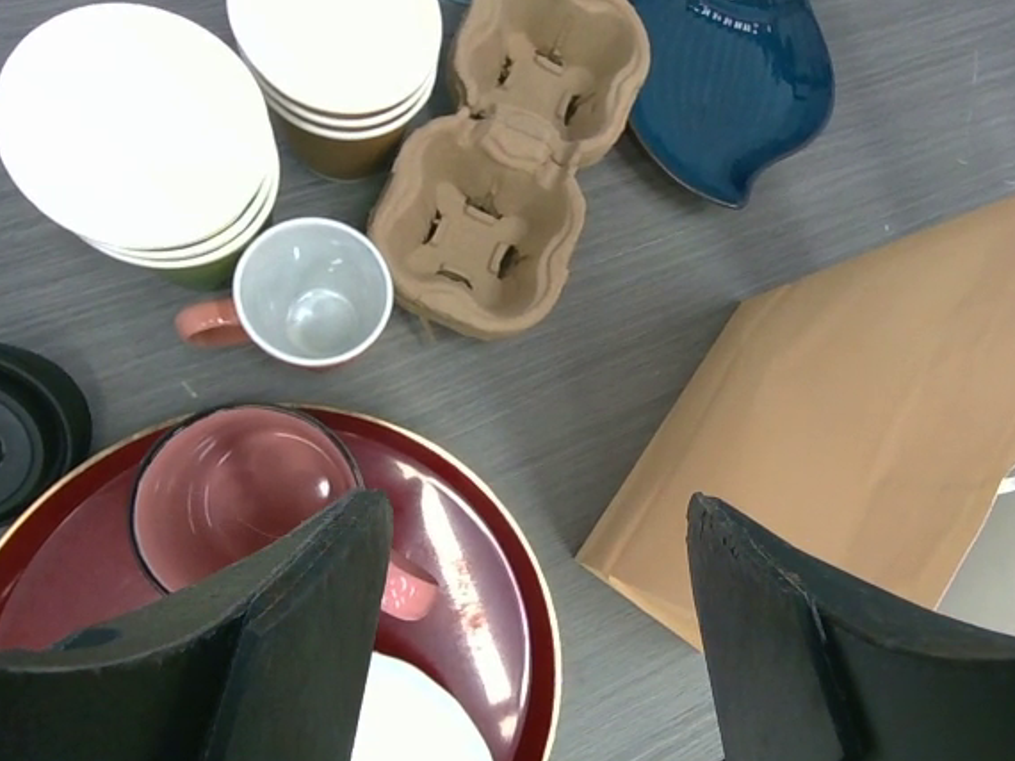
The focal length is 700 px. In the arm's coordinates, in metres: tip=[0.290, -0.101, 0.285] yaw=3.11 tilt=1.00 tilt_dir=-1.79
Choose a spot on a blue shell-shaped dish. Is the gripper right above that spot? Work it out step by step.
Blue shell-shaped dish: at (738, 93)
Going straight down, the gripper lands at: (417, 493)
Gap right in the picture ~ 0.207 m
Gap up in the picture ~ 0.266 m
Picture right, in the arm's axes = (cos(yaw), sin(yaw)) = (cos(3.11), sin(3.11)) = (-1.000, 0.032)
Picture up, in the arm's axes = (-sin(yaw), cos(yaw)) = (-0.032, -1.000)
Move = gap right * picture right + gap up * picture up = 0.207 * (-1.000, 0.032) + 0.266 * (-0.032, -1.000) = (-0.216, -0.259) m
New position = tip + move = (0.290, -0.101) + (-0.216, -0.259) = (0.074, -0.360) m
Length of the move = sqrt((-0.216)**2 + (-0.259)**2) = 0.337 m
Lined up (within 0.02 m)? 0.337 >= 0.02, so no
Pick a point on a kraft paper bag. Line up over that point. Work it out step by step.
Kraft paper bag: at (860, 409)
Going straight down, the gripper lands at: (417, 493)
Gap right in the picture ~ 0.147 m
Gap up in the picture ~ 0.033 m
Picture right, in the arm's axes = (cos(yaw), sin(yaw)) = (cos(3.11), sin(3.11)) = (-1.000, 0.032)
Picture up, in the arm's axes = (-sin(yaw), cos(yaw)) = (-0.032, -1.000)
Move = gap right * picture right + gap up * picture up = 0.147 * (-1.000, 0.032) + 0.033 * (-0.032, -1.000) = (-0.148, -0.028) m
New position = tip + move = (0.290, -0.101) + (-0.148, -0.028) = (0.142, -0.129) m
Length of the move = sqrt((-0.148)**2 + (-0.028)**2) = 0.151 m
Lined up to begin with (within 0.02 m)? 0.151 >= 0.02, so no
